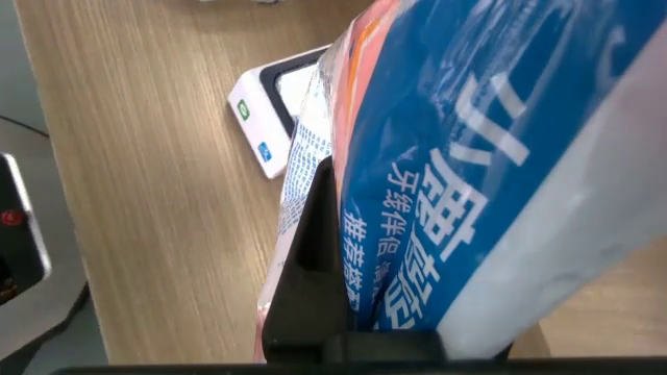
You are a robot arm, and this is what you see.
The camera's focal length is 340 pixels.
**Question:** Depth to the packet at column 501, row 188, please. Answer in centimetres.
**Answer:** Around 4.5 centimetres.

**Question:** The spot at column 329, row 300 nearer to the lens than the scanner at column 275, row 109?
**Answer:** Yep.

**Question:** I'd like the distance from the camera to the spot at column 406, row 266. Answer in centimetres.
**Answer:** Around 6.7 centimetres.

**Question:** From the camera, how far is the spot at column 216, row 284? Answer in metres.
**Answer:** Around 0.288 metres.

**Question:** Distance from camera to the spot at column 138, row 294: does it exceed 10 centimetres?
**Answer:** Yep.

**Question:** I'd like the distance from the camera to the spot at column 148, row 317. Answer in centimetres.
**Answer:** Around 26.0 centimetres.

